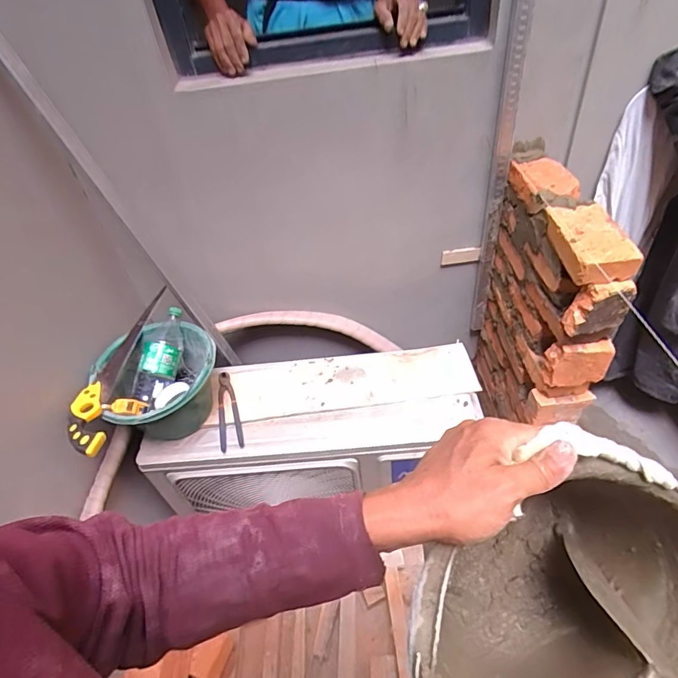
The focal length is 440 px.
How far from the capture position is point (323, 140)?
3.169ft

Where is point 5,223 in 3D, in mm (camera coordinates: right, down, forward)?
(-522, -181, 686)

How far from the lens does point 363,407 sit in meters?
1.043

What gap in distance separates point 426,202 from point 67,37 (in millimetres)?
776

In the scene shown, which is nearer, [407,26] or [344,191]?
[407,26]

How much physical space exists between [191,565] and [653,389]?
1.437 metres

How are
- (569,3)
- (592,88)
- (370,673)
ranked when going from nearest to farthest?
(569,3), (592,88), (370,673)

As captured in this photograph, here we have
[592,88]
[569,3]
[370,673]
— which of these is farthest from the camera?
[370,673]

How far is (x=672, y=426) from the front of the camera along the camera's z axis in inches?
52.71

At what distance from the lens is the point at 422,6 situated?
894 mm

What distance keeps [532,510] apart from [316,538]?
0.283 m

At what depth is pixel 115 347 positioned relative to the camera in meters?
0.981

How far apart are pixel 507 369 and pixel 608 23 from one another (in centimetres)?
76.1

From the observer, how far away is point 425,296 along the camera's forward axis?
4.247ft

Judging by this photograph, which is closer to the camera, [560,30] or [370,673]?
[560,30]

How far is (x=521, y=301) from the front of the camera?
3.292 feet

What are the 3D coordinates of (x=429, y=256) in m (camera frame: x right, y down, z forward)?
(0.245, -0.224, 1.193)

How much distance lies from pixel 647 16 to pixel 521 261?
0.508m

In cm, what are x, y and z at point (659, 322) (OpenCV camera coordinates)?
(84.4, -4.3, 115.5)

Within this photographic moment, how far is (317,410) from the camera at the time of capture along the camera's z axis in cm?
104.3

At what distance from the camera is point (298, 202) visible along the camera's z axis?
3.580 feet

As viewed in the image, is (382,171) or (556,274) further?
(382,171)

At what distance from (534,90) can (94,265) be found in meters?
1.047
